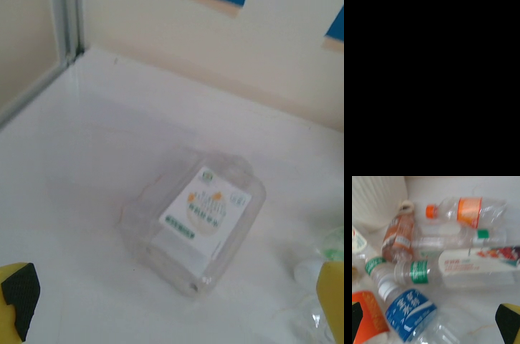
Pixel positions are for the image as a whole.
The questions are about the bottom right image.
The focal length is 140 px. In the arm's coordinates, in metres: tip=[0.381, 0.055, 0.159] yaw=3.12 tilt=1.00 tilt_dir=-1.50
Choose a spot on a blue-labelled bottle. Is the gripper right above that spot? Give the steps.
Blue-labelled bottle: at (408, 312)
Spot straight below the gripper: (440, 326)
Offset right in the image ≈ -0.038 m
Offset up in the image ≈ 0.012 m
Image right, in the arm's axes = (cos(yaw), sin(yaw)) = (cos(3.12), sin(3.12)) = (-1.000, 0.022)
Image up, in the arm's axes = (-sin(yaw), cos(yaw)) = (-0.022, -1.000)
Move = offset right · image right + offset up · image up = -0.038 · (-1.000, 0.022) + 0.012 · (-0.022, -1.000) = (0.038, -0.013) m
Target = tip + move = (0.381, 0.055) + (0.038, -0.013) = (0.419, 0.042) m
Distance to move = √(0.038² + (-0.013)²) = 0.040 m
Lined up (within 0.02 m)? 0.040 ≥ 0.02, so no
